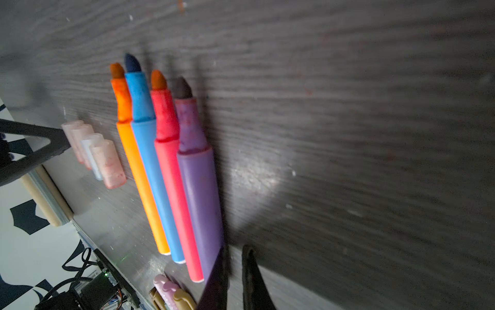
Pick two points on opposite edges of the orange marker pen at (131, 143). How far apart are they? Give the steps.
True span ≈ 11.5 cm
Edge pixels: (111, 64), (159, 252)
Span in pixels = √((159 − 111)² + (252 − 64)²) = 194 px
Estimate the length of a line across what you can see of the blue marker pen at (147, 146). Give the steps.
True span ≈ 10.0 cm
Edge pixels: (129, 54), (168, 245)
Span in pixels = √((168 − 129)² + (245 − 54)²) = 195 px
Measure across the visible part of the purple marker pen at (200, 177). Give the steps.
True span ≈ 1.4 cm
Edge pixels: (182, 181), (215, 175)
Span in pixels = √((215 − 182)² + (181 − 175)²) = 34 px
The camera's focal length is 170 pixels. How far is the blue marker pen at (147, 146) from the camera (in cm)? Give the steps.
Distance = focal length × true span ÷ span in pixels = 170 × 10.0 ÷ 195 = 8.7 cm
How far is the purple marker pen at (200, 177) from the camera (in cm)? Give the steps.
Distance = focal length × true span ÷ span in pixels = 170 × 1.4 ÷ 34 = 7.0 cm
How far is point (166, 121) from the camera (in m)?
0.07
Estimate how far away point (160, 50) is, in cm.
7.3
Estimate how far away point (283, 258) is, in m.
0.08
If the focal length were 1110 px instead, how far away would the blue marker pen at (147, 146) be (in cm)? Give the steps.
Distance = focal length × true span ÷ span in pixels = 1110 × 10.0 ÷ 195 = 56.9 cm
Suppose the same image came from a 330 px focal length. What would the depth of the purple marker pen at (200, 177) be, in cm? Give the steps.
Distance = focal length × true span ÷ span in pixels = 330 × 1.4 ÷ 34 = 13.6 cm
